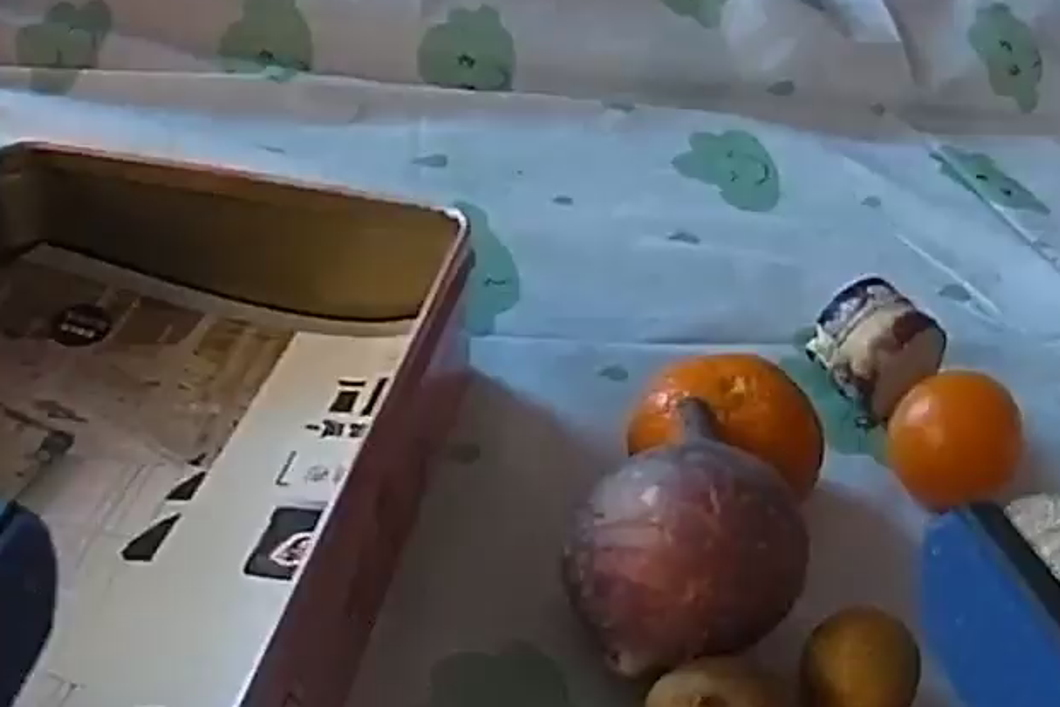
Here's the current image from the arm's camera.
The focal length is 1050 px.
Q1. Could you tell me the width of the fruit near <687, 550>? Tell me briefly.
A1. Roughly 46 mm.

